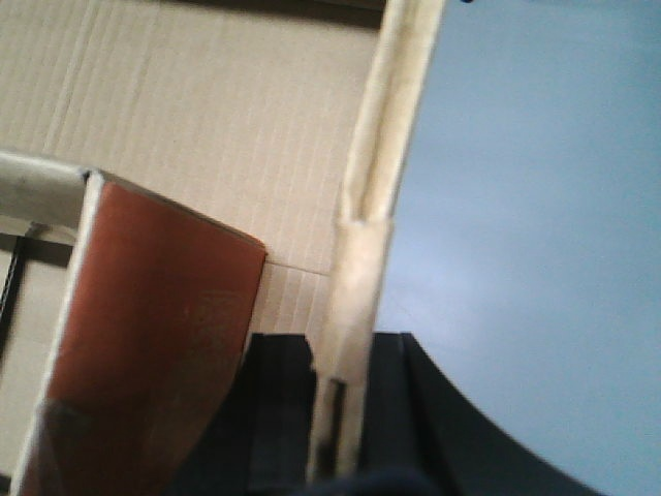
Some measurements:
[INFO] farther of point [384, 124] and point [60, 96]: point [60, 96]
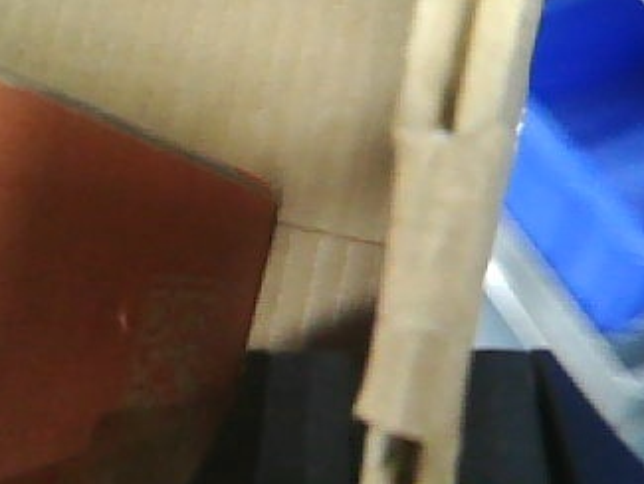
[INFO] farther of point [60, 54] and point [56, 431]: point [60, 54]
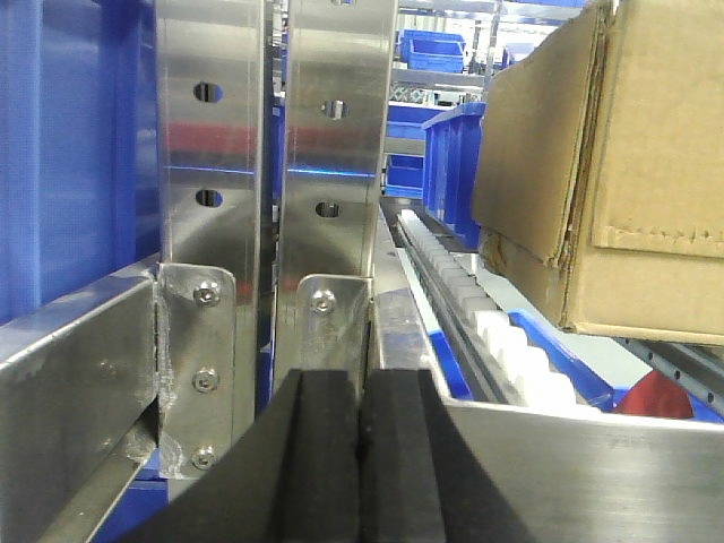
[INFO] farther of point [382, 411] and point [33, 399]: point [33, 399]
